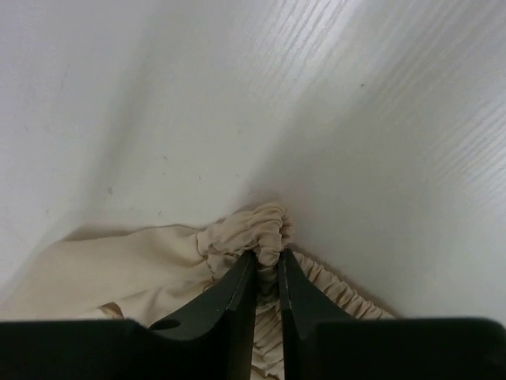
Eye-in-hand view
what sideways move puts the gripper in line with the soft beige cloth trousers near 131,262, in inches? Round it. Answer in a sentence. Seen from the wrist camera, the soft beige cloth trousers near 131,262 is offset from the fingertips by 3 in left.
